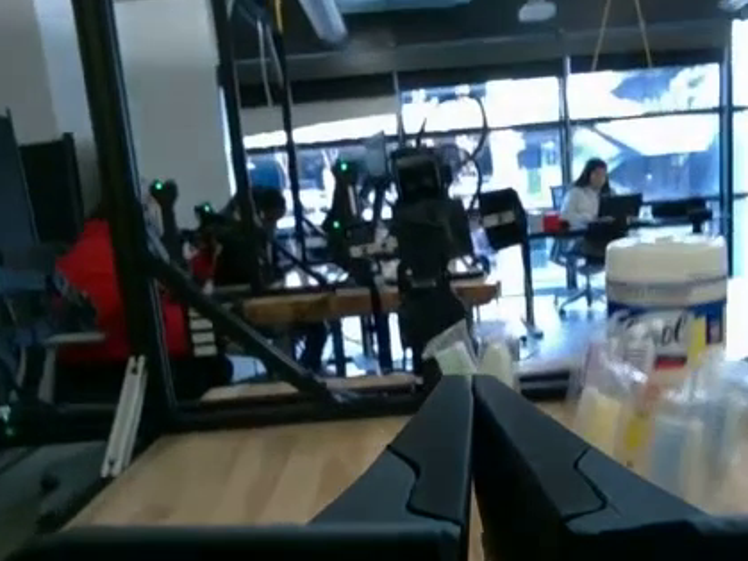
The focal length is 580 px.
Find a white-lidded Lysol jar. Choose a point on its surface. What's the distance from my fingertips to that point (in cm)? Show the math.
Where the fingertips would meet: pixel (479, 404), depth: about 10.9 cm
White-lidded Lysol jar: pixel (666, 272), depth: about 49.8 cm
Forward = object depth - fingertip depth = 49.8 - 10.9 = 38.9 cm
Right of the fingertips: about 19.8 cm
Down from the fingertips: about -4.6 cm
Straight-line distance = sqrt(forward^2 + right^2 + down^2) = sqrt(38.9^2 + 19.8^2 + (-4.6)^2) = 43.9 cm
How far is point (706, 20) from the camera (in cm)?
416.3
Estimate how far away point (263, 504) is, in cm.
54.4
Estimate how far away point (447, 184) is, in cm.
55.6
